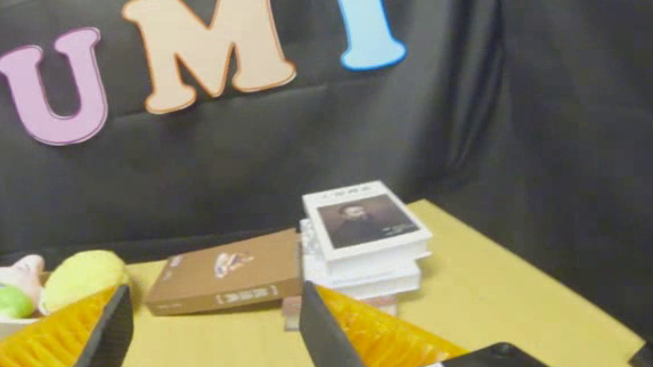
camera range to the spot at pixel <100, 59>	0.73 meters.
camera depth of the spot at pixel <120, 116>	0.79 meters.
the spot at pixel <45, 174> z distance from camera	0.77 meters.
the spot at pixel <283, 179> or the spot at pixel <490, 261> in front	The spot at pixel <490, 261>.
